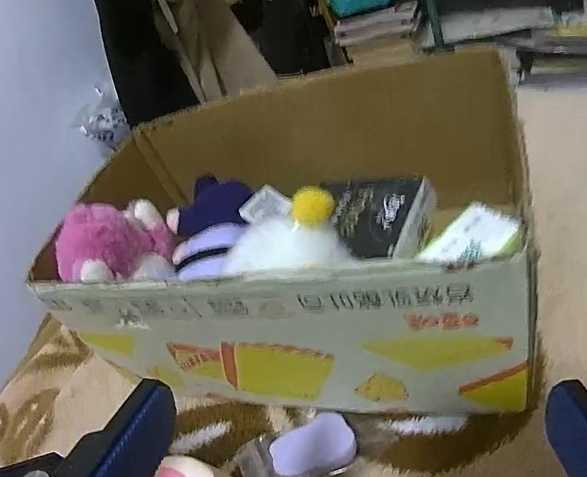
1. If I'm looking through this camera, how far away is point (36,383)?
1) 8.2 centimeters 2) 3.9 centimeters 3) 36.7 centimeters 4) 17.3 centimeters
3)
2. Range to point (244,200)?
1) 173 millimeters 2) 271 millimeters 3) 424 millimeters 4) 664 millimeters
2)
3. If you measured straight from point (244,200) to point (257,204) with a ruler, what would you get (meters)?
0.008 meters
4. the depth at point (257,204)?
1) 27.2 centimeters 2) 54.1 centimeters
1)
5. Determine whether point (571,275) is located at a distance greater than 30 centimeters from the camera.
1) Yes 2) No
2)
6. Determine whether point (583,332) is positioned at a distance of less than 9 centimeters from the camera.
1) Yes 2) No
2)
